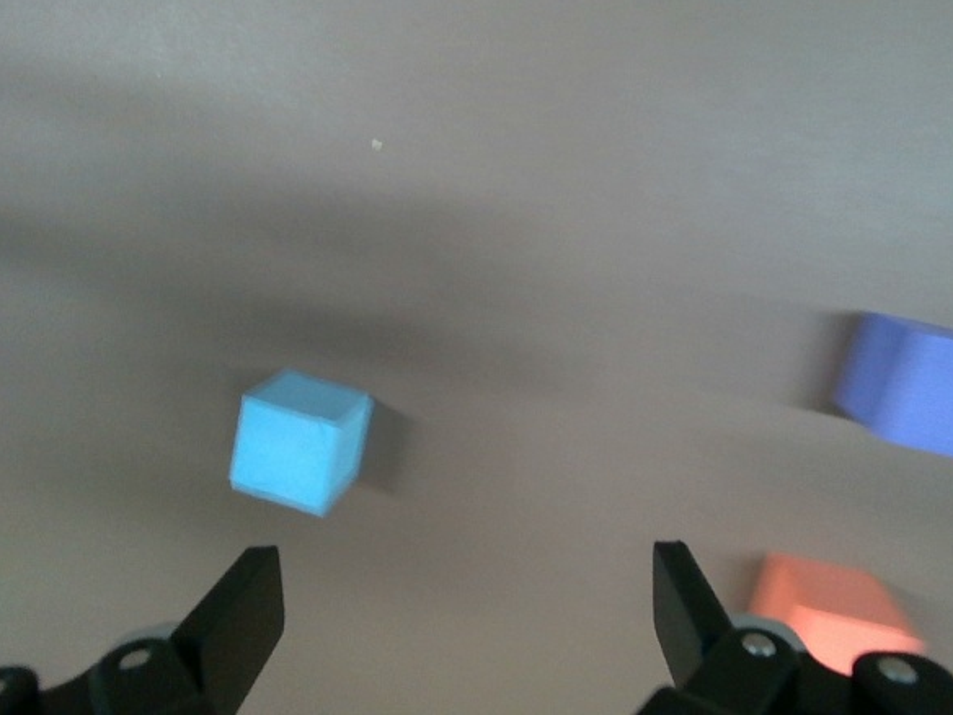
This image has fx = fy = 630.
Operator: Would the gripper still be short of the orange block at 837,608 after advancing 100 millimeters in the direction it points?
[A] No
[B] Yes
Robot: [B] Yes
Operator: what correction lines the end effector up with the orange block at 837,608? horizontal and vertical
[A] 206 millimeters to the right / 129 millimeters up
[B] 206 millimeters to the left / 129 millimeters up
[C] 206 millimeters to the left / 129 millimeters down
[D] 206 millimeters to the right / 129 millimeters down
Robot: [D] 206 millimeters to the right / 129 millimeters down
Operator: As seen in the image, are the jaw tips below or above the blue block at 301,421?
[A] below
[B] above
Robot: [A] below
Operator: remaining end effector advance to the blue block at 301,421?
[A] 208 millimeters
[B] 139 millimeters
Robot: [A] 208 millimeters
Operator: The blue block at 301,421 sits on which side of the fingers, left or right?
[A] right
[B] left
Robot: [B] left
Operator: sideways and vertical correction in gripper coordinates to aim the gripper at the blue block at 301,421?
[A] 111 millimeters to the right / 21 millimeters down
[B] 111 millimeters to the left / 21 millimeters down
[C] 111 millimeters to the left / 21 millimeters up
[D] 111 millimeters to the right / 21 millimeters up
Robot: [B] 111 millimeters to the left / 21 millimeters down
